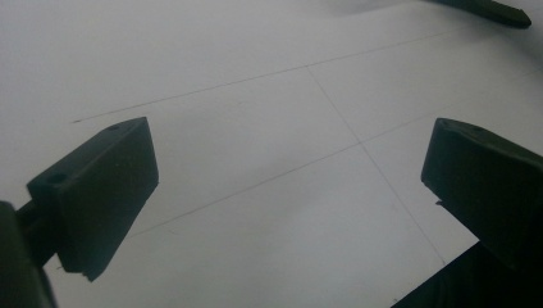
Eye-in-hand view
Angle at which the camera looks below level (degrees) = 58
